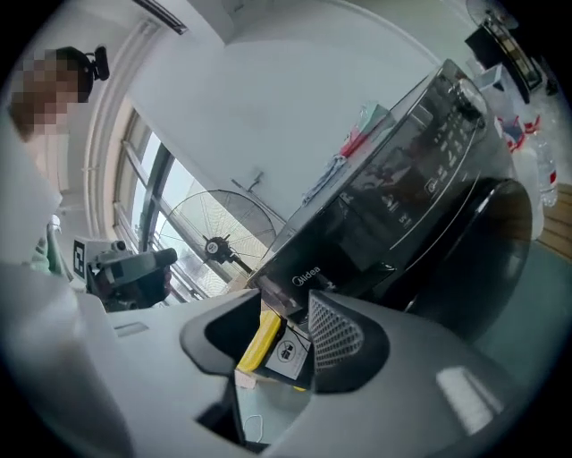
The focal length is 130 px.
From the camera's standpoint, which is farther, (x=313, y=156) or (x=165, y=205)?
(x=165, y=205)

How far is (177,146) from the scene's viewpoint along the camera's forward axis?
992 mm

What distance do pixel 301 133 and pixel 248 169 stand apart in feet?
1.46

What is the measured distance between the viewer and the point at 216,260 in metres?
0.79

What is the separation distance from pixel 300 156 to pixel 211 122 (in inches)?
31.13

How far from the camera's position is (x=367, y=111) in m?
0.29

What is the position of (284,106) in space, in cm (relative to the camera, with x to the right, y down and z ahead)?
(0.4, -79.3, 74.3)

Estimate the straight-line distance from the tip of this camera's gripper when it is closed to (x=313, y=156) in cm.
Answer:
87.5

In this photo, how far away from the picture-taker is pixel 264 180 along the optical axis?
3.018ft

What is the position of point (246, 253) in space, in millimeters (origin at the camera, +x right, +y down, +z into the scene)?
(-260, 204, 902)

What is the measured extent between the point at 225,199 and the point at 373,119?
98.6 centimetres

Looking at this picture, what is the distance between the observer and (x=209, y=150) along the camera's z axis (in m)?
0.94

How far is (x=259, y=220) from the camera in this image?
3.101ft

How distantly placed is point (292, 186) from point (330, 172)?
1.789 ft

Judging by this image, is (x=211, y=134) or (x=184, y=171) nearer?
(x=211, y=134)

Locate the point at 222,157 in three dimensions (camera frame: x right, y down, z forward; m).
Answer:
(-0.472, -0.510, 0.936)

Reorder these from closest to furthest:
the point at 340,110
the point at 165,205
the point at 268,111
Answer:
the point at 340,110 → the point at 268,111 → the point at 165,205

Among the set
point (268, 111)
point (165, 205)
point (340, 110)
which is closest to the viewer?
point (340, 110)

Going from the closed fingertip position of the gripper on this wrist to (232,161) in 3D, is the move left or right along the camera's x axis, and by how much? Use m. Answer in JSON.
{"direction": "left", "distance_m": 0.377}

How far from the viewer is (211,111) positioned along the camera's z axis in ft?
2.75

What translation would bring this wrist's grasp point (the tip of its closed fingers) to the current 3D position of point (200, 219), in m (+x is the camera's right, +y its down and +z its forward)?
(-0.553, -0.082, 0.720)

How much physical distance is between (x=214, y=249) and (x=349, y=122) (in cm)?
115.4

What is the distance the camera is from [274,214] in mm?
936

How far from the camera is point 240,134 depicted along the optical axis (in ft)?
2.81

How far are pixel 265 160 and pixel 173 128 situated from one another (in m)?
1.09
